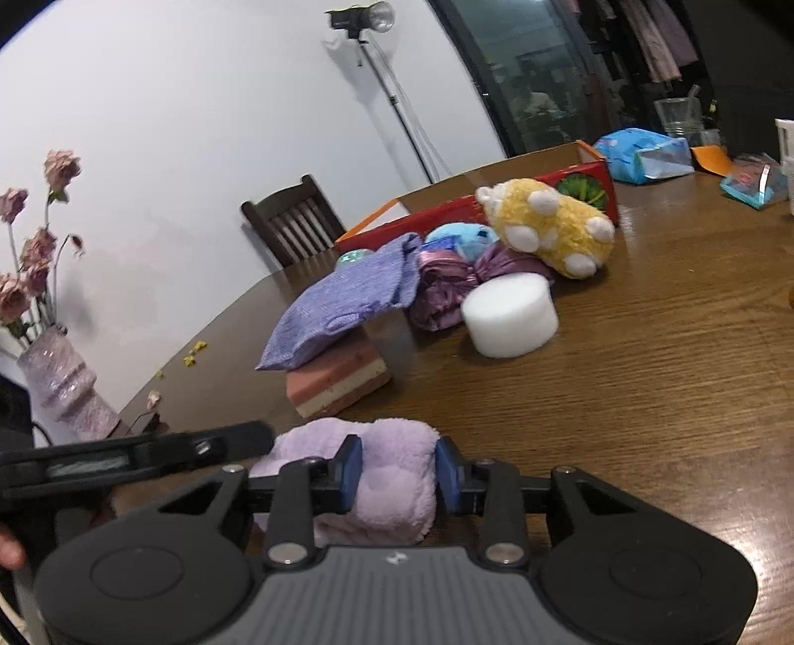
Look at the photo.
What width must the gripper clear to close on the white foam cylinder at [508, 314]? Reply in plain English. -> It measures about 57 mm.
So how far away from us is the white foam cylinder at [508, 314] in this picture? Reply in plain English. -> That's 212 mm.
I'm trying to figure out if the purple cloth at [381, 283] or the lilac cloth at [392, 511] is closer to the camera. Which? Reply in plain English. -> The lilac cloth is nearer.
